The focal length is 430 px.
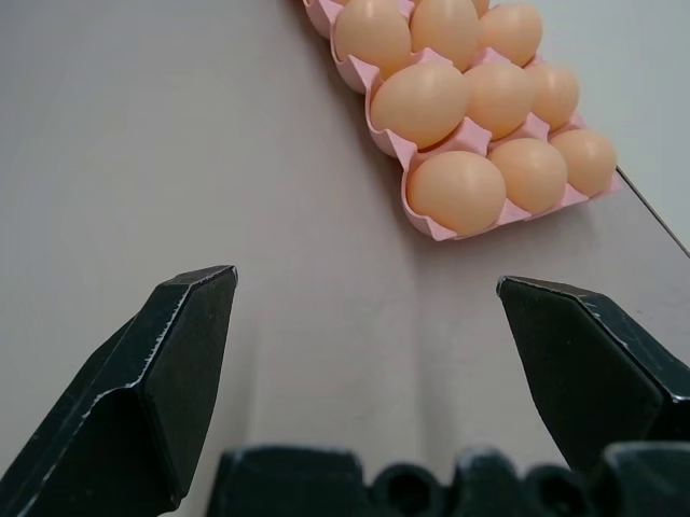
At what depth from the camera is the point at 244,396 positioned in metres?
0.147

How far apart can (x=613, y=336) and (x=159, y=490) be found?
7.5 centimetres

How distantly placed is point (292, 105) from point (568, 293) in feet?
0.604

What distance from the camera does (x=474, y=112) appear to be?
0.688ft

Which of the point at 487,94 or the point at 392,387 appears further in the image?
the point at 487,94

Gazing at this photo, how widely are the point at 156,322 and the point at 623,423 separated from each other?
0.073 metres

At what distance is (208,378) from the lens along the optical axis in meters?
0.082

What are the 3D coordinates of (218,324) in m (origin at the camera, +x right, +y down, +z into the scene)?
(-0.026, 0.014, 0.090)

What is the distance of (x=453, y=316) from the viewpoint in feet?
0.630

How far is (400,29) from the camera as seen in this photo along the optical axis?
20.8 cm

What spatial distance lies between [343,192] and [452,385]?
0.101 m

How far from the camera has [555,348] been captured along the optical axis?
8.0 cm

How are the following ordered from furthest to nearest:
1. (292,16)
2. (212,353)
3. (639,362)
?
(292,16)
(212,353)
(639,362)

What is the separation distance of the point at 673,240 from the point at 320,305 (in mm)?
240

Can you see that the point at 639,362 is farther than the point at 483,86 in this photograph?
No

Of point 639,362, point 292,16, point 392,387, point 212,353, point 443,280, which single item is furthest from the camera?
point 292,16

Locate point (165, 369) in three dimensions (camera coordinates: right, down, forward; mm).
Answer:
(-26, 17, 62)

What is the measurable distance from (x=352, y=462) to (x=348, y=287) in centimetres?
12.9

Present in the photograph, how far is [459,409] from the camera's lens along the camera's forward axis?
0.560 feet

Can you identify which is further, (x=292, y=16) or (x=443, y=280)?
(x=292, y=16)

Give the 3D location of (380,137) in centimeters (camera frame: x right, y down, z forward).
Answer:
(1.9, -5.7, 20.3)

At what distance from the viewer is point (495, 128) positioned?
0.214 m

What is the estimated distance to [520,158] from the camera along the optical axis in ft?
0.657
